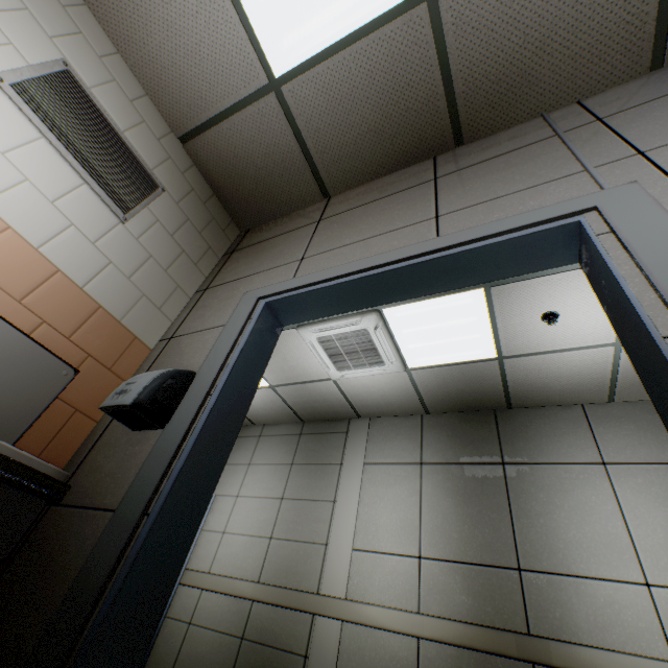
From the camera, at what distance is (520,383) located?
3768mm

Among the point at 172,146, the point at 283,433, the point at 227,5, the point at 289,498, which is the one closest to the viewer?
the point at 227,5

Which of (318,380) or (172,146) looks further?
(318,380)

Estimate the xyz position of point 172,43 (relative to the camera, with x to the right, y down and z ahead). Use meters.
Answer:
(-1.02, -1.84, 2.12)

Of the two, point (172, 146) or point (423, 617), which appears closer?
point (172, 146)

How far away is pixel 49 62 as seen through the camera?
1.80 metres

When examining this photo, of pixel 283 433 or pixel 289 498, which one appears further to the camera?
pixel 283 433

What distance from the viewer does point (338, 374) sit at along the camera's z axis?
13.8ft

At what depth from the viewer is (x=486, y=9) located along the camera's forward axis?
1.75 meters

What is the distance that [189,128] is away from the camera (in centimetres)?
247

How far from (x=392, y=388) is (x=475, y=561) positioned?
1.94 metres

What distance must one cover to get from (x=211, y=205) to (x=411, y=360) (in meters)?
2.59

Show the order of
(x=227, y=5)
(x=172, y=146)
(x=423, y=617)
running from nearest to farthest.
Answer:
(x=227, y=5)
(x=172, y=146)
(x=423, y=617)

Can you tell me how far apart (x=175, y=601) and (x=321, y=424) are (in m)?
2.88

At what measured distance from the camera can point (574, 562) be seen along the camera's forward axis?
9.71 ft

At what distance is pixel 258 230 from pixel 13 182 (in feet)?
5.09

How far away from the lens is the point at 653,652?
2.45m

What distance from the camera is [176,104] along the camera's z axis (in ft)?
7.79

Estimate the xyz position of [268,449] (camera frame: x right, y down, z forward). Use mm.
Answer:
(-1046, 1849, 5355)

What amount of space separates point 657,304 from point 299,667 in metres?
4.27

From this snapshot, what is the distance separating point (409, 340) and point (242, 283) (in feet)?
6.74

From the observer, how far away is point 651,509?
298cm

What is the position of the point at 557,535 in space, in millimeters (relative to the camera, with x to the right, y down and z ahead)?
(2097, 1892, 3129)
